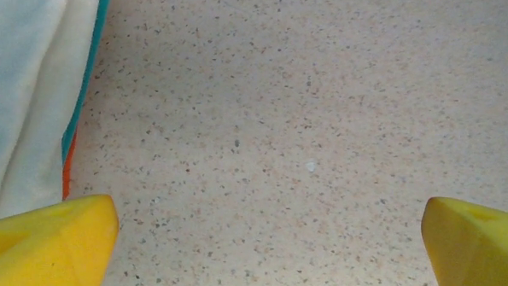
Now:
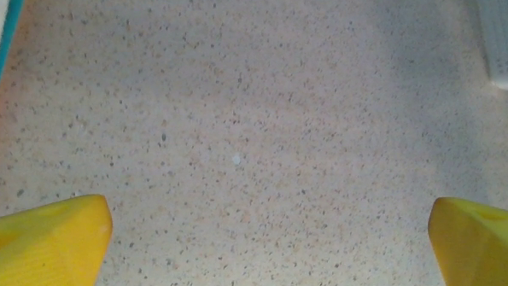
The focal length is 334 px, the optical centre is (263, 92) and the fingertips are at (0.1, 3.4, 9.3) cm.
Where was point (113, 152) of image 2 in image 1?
[189, 158]
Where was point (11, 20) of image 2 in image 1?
[96, 36]
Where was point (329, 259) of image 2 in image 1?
[417, 277]
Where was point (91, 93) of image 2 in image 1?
[166, 100]
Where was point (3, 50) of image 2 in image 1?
[90, 65]
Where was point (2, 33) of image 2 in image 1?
[90, 49]
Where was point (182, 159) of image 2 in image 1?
[255, 165]
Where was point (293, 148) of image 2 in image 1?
[368, 154]
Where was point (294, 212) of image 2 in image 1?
[374, 223]
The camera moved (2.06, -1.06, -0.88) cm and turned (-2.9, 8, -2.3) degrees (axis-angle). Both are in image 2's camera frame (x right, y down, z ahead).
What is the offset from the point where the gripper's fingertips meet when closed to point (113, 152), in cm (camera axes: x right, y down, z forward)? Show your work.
Same point in image 1: (189, 158)
Lens distortion: small
With the camera's turn undone = (189, 158) rotated by (2.9, -8, 2.3) degrees = (137, 139)
Parallax in x = 137 − 113 = 24 px
Pixels from centre = 137 − 263 = -126 px
Depth = (focal length × move right − pixels from centre × move ahead) ÷ parallax = (334 × 2.06 − (-126) × (-0.88)) ÷ 24 = (688.04 − 110.88) ÷ 24 = 577.16 ÷ 24 = 24.0 cm
Right of the camera = (x − centre x) × depth ÷ focal length = (113 − 263) × 24.0 ÷ 334 = -10.8 cm
Down from the camera = (y − centre y) × depth ÷ focal length = (152 − 92) × 24.0 ÷ 334 = 4.3 cm
From the fingertips = (right, down, depth) − fingertips = (-10.8, 4.3, 24.0) − (0.1, 3.4, 9.3) = (-10.9, 0.9, 14.7) cm
Between the fingers? no
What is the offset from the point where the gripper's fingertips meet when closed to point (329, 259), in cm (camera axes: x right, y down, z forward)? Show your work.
Same point in image 1: (417, 277)
Lens distortion: small
With the camera's turn undone = (417, 277) rotated by (2.9, -8, 2.3) degrees = (354, 252)
Parallax in x = 354 − 329 = 25 px
Pixels from centre = 354 − 263 = 91 px
Depth = (focal length × move right − pixels from centre × move ahead) ÷ parallax = (334 × 2.06 − 91 × (-0.88)) ÷ 25 = (688.04 − (-80.08)) ÷ 25 = 768.12 ÷ 25 = 30.7 cm
Right of the camera ≈ 6.2 cm
Down from the camera ≈ 15.6 cm
From the fingertips = (right, down, depth) − fingertips = (6.2, 15.6, 30.7) − (0.1, 3.4, 9.3) = (6.1, 12.2, 21.4) cm
Between the fingers? no
